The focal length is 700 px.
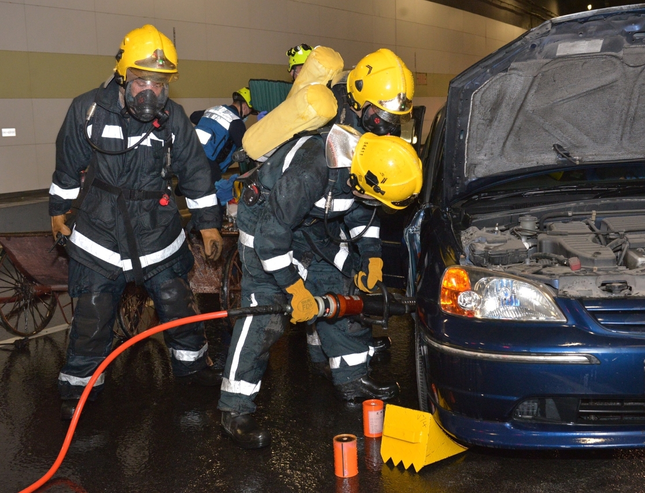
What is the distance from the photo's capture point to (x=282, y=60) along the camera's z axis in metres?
15.5

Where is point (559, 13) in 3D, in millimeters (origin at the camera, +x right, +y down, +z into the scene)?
(10858, -10685, 31984)

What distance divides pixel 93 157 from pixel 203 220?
75 cm

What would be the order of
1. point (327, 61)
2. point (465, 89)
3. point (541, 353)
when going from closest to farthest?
1. point (541, 353)
2. point (465, 89)
3. point (327, 61)

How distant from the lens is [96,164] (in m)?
4.02

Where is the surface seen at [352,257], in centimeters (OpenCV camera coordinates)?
(18, 7, 429)

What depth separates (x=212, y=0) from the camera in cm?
1354

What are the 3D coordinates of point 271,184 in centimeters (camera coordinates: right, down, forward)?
(-27, -33, 369)

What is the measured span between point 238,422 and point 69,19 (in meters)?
9.42

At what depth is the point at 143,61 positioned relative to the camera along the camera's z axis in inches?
152

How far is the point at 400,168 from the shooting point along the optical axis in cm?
335

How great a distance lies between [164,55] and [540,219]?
7.45 feet

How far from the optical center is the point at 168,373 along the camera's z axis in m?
4.76

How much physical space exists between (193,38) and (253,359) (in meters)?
10.7

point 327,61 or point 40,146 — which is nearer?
point 327,61

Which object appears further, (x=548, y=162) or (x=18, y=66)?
(x=18, y=66)

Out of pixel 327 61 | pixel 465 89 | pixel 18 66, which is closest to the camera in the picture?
pixel 465 89

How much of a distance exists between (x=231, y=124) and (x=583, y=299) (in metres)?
3.78

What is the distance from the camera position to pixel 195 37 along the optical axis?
1321 cm

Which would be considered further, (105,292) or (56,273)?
(56,273)

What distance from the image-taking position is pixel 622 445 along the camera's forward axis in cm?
279

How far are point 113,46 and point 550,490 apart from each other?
10.8 m

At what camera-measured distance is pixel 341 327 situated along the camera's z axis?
4.12m
